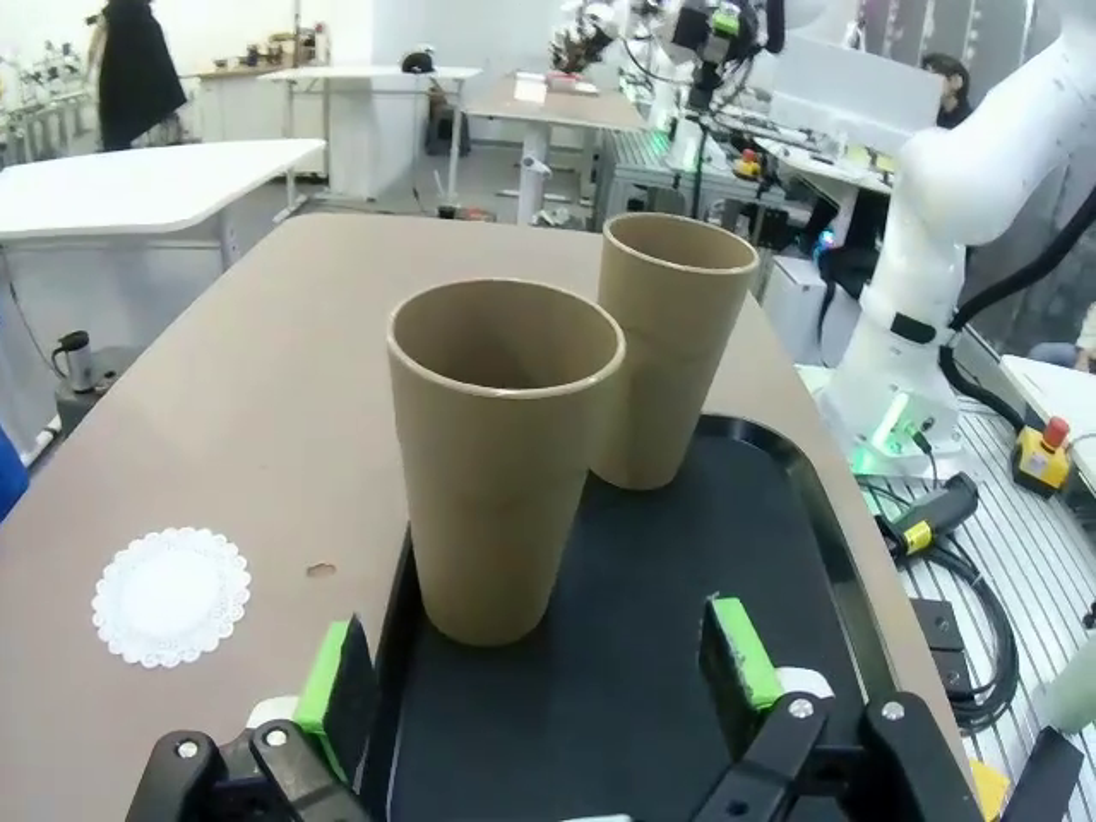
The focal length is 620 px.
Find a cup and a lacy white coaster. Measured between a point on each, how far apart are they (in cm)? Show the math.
Cup: pixel (504, 367), depth ≈ 26.8 cm
Lacy white coaster: pixel (173, 591), depth ≈ 28.4 cm
Gap in the image plane ≈ 21.6 cm
Depth gap = 28.4 − 26.8 = 1.6 cm
Straight-line distance = √(gap in the image plane² + depth gap²) = √(21.6² + 1.6²) = 21.7 cm
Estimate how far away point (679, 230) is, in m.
0.358
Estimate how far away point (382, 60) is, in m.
3.304
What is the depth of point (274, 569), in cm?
30.9
